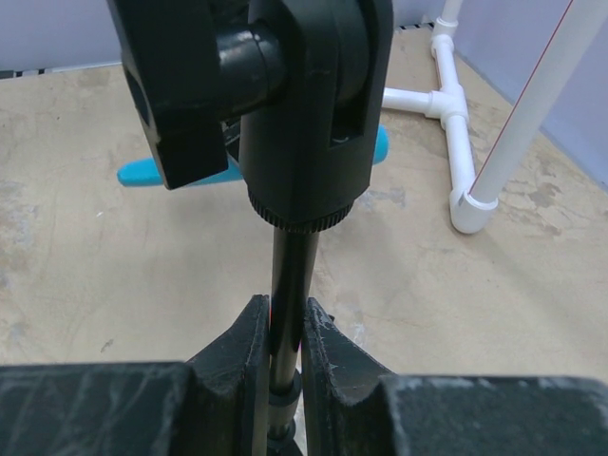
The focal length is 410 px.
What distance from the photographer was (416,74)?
24.68 inches

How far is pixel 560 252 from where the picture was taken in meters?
0.431

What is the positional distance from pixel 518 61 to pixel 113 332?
0.641m

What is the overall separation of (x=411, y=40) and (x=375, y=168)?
0.335 meters

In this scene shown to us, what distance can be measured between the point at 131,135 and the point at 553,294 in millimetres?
490

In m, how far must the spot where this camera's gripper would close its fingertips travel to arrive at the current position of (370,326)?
0.230

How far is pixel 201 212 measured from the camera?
1.402 feet

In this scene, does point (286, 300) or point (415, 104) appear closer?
point (286, 300)

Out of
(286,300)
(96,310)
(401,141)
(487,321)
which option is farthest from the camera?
(401,141)

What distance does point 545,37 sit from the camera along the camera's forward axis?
565 mm

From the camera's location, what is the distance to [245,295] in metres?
0.370

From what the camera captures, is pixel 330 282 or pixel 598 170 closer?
pixel 330 282

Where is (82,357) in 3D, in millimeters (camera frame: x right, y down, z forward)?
(-178, 104, 323)

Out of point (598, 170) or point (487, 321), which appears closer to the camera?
point (487, 321)

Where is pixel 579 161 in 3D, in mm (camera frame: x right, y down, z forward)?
(357, -87, 543)

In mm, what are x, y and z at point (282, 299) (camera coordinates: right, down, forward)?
(-6, 19, 107)

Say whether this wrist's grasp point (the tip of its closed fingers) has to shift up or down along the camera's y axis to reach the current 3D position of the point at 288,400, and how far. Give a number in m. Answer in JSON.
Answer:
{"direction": "down", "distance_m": 0.025}

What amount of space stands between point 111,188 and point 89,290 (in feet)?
0.413

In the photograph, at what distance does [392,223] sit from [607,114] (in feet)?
1.040

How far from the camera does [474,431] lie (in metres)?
0.030

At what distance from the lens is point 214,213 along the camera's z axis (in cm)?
42.7

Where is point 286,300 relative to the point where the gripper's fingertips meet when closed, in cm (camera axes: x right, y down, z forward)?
(0.1, -0.9, -4.1)

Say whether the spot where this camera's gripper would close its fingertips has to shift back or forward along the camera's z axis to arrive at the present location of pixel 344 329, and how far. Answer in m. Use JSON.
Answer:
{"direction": "forward", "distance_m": 0.209}

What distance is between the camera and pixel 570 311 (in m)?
0.387

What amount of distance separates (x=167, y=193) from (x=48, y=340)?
182 millimetres

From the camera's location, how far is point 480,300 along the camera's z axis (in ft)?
1.268

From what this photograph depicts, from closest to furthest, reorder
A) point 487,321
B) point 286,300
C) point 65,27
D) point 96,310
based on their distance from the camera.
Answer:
point 286,300
point 96,310
point 487,321
point 65,27
